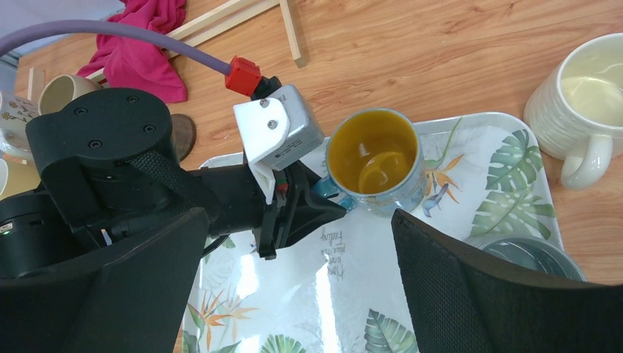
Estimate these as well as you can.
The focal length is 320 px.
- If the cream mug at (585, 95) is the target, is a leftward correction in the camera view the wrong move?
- Yes
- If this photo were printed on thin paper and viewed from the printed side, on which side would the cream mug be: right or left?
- Right
